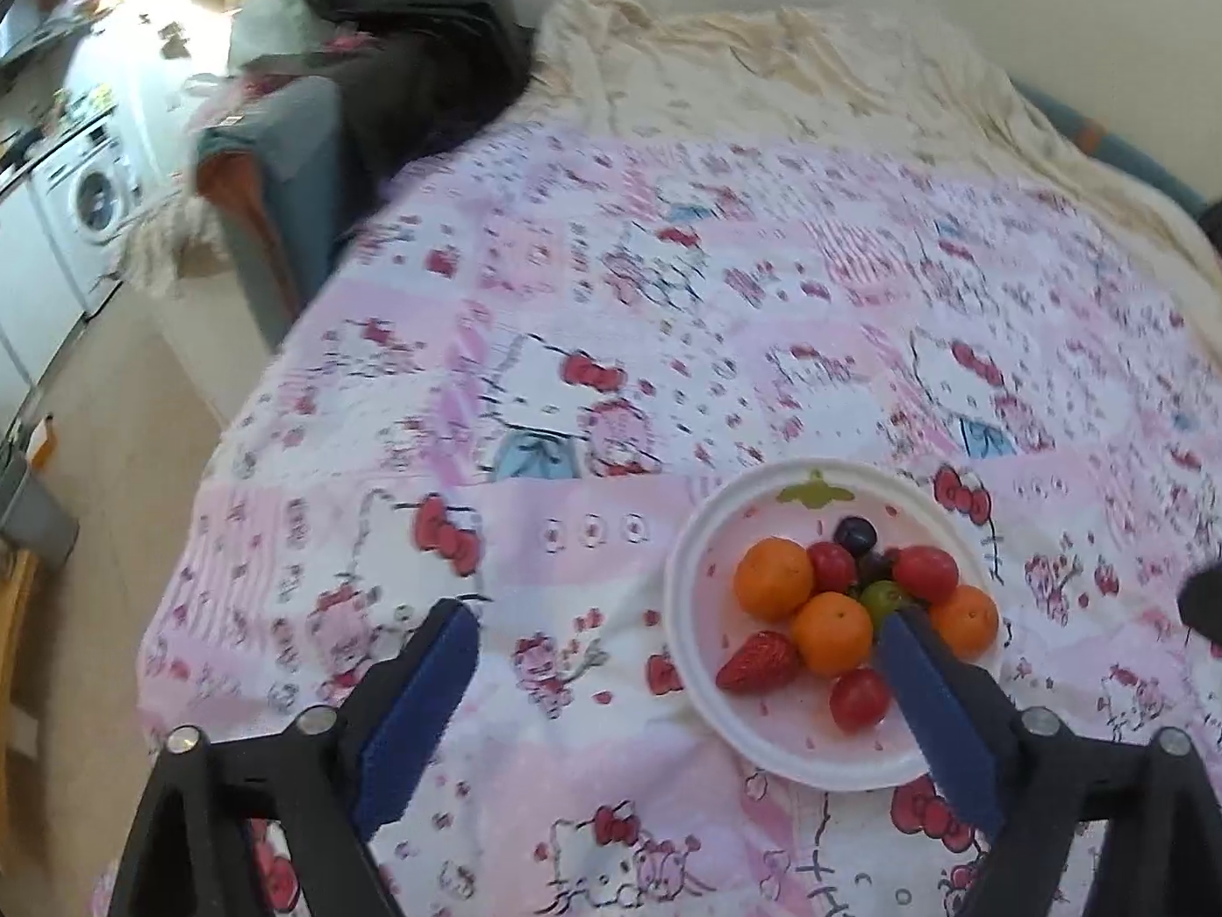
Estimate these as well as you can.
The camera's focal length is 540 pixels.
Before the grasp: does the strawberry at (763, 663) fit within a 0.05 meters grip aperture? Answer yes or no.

Yes.

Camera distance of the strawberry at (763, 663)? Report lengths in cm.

24.9

